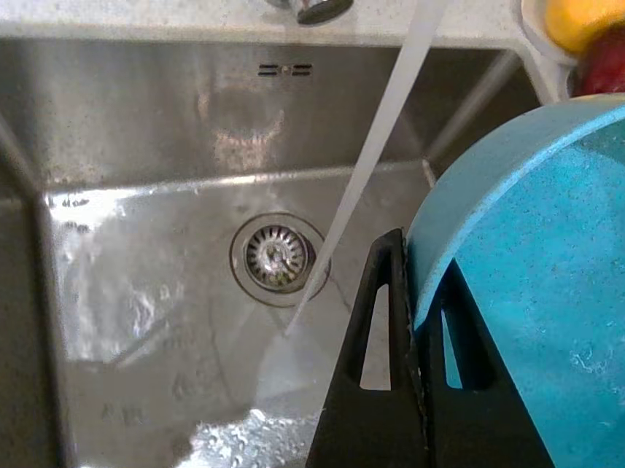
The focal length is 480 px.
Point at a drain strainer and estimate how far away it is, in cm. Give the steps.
Pixel: (276, 239)
Endpoints: (255, 297), (288, 214)
Size in the image = sqrt((288 - 255)^2 + (297 - 214)^2) = 89 px
Physical size ≈ 10.9 cm
Distance from the camera = focal length * physical size / size in the image = 480 * 10.9 / 89 = 58.8 cm
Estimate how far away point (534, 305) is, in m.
0.186
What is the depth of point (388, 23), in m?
0.430
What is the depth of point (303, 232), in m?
0.577
